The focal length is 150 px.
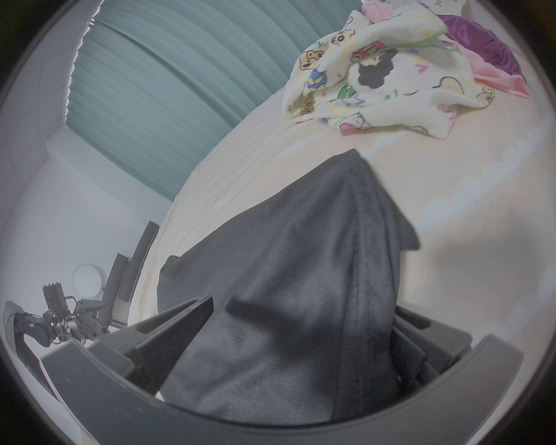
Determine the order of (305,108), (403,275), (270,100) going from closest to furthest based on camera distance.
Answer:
(403,275)
(305,108)
(270,100)

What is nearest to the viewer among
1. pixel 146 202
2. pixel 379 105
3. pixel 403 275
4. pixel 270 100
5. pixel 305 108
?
pixel 403 275

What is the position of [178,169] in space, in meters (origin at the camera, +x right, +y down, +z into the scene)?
(-1.345, -0.731, 1.739)

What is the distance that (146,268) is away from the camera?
59.7 cm

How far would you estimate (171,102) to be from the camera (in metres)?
1.038

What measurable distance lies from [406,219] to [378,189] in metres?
0.025

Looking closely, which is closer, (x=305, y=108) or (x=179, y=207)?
(x=305, y=108)

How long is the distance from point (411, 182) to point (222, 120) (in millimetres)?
1676

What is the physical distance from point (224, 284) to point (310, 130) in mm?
219

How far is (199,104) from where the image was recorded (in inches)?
43.34

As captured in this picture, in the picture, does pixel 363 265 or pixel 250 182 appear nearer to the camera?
pixel 363 265

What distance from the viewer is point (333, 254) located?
8.1 centimetres

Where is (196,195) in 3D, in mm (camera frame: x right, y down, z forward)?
(-292, -99, 496)

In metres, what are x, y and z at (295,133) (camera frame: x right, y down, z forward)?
(0.029, -0.144, 0.219)

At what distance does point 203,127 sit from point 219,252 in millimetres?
1714

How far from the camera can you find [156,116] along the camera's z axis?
1125 millimetres

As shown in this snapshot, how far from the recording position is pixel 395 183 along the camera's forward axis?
8.4cm

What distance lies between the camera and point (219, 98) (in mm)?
1083

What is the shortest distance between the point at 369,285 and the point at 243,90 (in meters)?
1.582

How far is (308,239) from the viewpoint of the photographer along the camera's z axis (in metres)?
0.095

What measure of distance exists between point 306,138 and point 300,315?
204 millimetres

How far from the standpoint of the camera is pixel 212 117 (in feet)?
4.038
